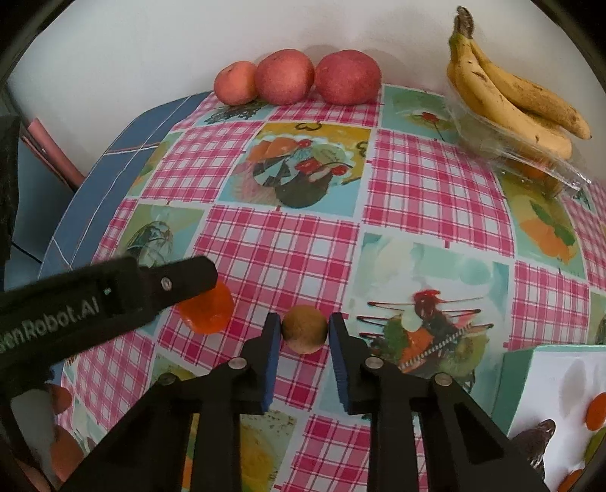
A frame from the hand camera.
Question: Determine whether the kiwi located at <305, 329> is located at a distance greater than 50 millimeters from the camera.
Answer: yes

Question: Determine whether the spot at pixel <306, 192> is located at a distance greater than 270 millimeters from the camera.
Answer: no

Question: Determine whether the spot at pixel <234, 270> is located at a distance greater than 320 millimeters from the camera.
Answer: no

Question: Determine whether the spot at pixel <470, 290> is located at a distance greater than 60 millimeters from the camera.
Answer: yes

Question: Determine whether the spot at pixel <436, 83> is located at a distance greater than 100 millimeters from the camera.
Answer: yes

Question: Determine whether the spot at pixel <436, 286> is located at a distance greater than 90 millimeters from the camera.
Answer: yes

